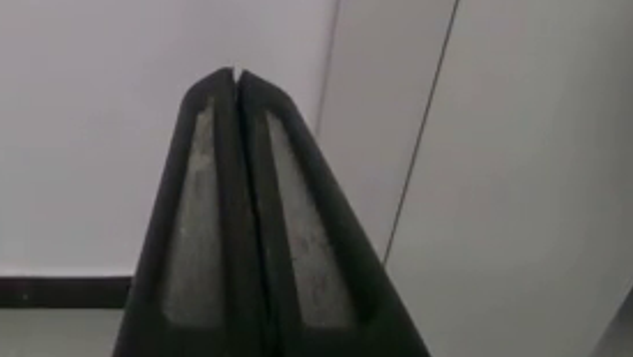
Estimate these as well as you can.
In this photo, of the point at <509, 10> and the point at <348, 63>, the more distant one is the point at <348, 63>.
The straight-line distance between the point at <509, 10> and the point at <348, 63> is 9.7 in.
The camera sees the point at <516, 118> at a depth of 21.2 in.
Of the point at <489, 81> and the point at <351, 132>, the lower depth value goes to the point at <489, 81>.
